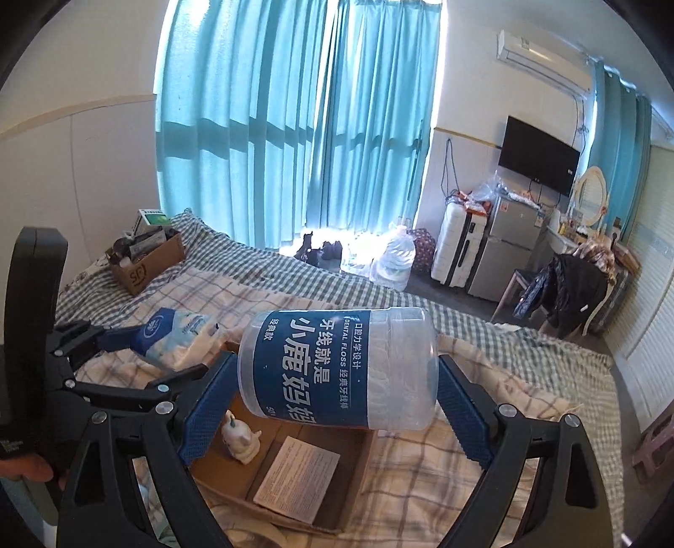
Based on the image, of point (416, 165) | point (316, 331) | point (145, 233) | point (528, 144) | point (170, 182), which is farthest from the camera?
point (416, 165)

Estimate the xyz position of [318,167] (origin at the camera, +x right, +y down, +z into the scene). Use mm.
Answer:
(-158, -1007, 2110)

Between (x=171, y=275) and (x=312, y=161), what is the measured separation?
1.820 metres

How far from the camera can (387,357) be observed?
0.097 metres

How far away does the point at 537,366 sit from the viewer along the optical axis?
39.7 centimetres

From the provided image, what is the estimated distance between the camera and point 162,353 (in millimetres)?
147

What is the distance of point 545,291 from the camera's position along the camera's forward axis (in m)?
0.974

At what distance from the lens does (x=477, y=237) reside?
158.5cm

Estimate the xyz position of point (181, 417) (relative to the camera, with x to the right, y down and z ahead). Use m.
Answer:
(-0.048, 0.041, 0.061)

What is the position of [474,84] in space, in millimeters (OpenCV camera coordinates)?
(1057, -1523, 1343)

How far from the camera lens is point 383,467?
0.900 ft

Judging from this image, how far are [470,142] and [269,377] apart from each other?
217.8 cm

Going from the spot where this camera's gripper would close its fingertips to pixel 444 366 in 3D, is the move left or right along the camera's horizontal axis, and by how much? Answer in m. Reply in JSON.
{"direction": "right", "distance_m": 0.043}

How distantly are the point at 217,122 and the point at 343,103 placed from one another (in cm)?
134.6

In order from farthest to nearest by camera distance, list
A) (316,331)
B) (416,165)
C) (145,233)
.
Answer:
(416,165)
(145,233)
(316,331)

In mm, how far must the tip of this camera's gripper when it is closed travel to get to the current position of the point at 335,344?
31

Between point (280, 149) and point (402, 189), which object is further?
point (402, 189)

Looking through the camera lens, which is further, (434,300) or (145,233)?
(434,300)

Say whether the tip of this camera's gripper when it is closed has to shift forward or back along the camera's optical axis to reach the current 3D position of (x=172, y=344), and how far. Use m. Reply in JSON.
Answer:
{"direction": "forward", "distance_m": 0.024}

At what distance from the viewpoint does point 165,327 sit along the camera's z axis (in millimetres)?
167

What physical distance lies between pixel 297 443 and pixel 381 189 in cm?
217.4

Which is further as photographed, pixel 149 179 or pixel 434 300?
pixel 434 300

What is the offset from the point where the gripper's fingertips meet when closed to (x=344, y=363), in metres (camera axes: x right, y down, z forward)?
(0.002, -0.005, -0.032)

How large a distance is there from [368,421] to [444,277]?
1909 millimetres

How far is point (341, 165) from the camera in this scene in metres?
2.128

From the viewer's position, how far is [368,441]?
0.240 metres

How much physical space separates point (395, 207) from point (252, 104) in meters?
1.484
